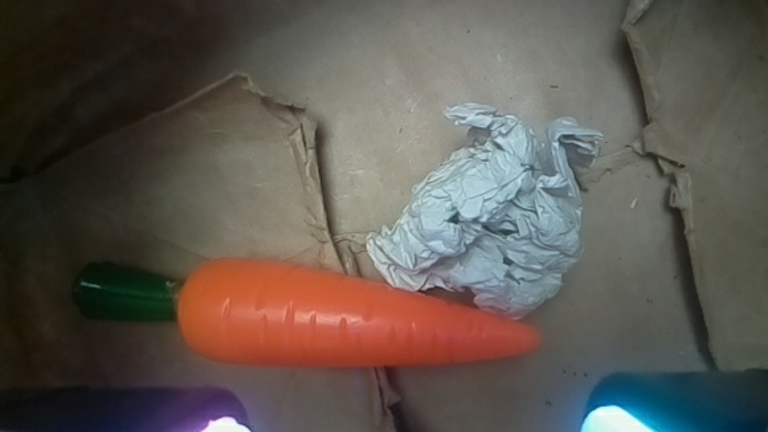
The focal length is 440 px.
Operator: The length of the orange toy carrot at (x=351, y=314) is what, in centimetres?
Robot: 12.6 centimetres
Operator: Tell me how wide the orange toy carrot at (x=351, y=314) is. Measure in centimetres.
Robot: 2.4 centimetres
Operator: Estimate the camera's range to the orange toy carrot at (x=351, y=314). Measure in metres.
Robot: 0.104 metres
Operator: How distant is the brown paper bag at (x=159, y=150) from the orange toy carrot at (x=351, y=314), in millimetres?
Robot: 77 millimetres
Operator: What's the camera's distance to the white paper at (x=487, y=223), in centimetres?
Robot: 9.7 centimetres
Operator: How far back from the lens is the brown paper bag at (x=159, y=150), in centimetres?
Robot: 12.5 centimetres
